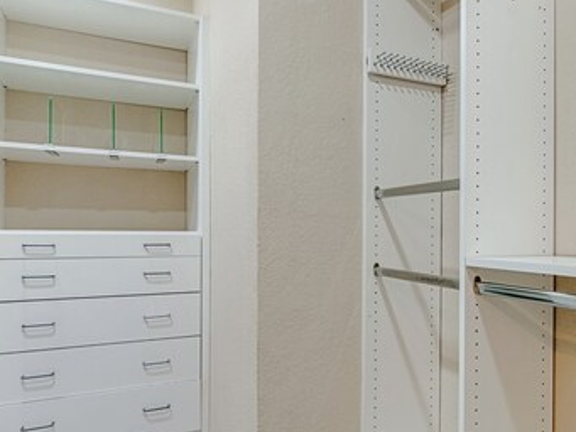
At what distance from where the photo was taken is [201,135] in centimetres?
231

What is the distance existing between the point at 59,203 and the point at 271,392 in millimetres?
1541

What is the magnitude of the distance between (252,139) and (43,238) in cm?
105

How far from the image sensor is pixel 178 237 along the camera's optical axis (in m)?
2.27

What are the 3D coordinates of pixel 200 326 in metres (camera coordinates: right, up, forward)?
(-0.38, -0.51, 2.27)

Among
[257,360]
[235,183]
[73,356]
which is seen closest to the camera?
[257,360]

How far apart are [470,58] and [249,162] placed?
79 centimetres

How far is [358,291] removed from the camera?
1.58 meters

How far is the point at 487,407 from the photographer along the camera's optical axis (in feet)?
3.40

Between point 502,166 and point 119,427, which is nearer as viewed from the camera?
point 502,166

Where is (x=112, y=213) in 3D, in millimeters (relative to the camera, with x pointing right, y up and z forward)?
(-834, 7, 2553)

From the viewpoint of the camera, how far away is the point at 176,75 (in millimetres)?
2677

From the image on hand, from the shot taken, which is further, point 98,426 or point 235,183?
point 98,426

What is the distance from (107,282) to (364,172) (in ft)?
4.02

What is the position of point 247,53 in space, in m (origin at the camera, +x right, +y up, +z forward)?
(-0.12, 0.53, 1.63)

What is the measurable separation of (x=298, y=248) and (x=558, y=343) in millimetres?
801

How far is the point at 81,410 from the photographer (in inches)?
83.2

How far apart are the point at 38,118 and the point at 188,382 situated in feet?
4.63

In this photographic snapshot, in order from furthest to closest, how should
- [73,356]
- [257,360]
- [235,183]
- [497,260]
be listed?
[73,356]
[235,183]
[257,360]
[497,260]

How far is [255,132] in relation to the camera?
1521 mm

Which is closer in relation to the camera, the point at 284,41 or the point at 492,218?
the point at 492,218

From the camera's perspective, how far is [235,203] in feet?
5.82

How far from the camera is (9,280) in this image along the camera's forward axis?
2.06 meters
